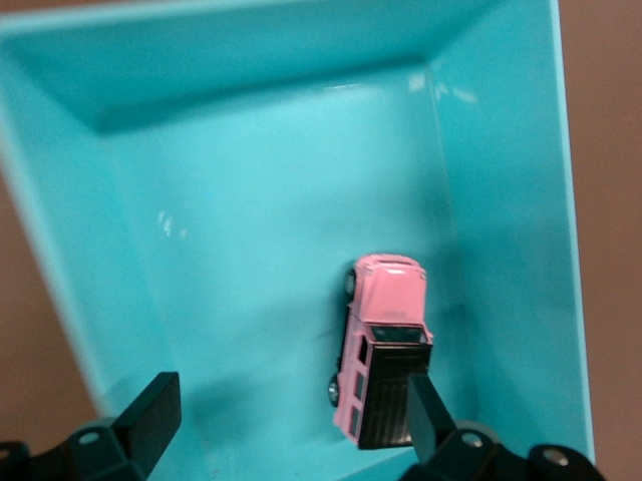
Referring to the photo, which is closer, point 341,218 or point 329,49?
point 329,49

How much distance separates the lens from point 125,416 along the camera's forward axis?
117 millimetres

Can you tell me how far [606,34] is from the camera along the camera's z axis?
28.4 cm

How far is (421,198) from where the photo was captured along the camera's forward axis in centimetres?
25.9

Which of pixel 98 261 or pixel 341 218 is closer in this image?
pixel 98 261

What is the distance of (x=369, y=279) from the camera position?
0.733 ft

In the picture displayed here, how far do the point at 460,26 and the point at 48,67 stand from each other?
19.2cm

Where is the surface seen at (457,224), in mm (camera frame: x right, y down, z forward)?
(91, -12, 262)

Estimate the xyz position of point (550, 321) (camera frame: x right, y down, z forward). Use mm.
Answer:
(124, 43, 211)

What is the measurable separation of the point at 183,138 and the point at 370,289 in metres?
0.136

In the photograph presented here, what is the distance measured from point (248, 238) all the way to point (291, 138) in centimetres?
6.5

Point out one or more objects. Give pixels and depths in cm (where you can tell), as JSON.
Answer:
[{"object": "pink jeep toy", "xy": [386, 342], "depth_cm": 21.6}, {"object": "turquoise bin", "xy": [501, 200]}]

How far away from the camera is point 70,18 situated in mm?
126

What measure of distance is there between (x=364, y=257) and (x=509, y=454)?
0.502ft

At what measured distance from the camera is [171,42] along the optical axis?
0.151 m

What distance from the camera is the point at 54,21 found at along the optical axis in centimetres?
12.5

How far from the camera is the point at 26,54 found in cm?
13.4

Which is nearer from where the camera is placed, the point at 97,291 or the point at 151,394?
the point at 151,394
